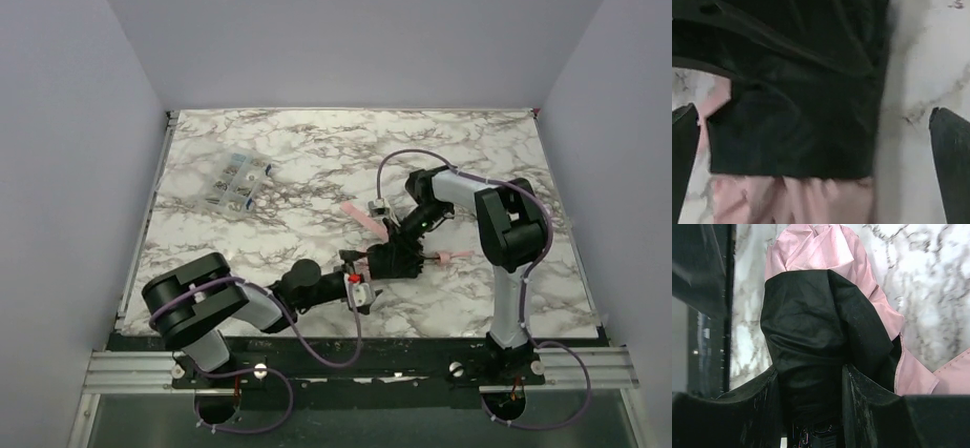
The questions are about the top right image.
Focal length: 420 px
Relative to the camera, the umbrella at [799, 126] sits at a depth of 17.8 cm.
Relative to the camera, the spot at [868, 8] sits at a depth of 21.1 cm.
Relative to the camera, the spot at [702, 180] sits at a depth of 27.8 cm.
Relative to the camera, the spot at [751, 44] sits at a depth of 22.4 cm.
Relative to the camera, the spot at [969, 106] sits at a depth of 20.6 cm.
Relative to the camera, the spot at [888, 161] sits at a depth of 21.7 cm.
